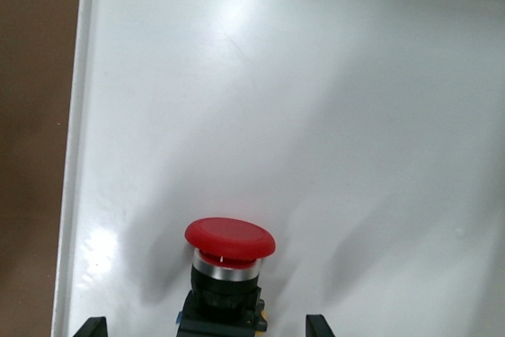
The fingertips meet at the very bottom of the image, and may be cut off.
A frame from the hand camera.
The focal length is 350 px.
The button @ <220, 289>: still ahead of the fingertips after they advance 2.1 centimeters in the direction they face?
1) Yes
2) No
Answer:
1
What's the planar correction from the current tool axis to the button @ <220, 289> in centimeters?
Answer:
0.6 centimeters to the right, then 0.3 centimeters up.
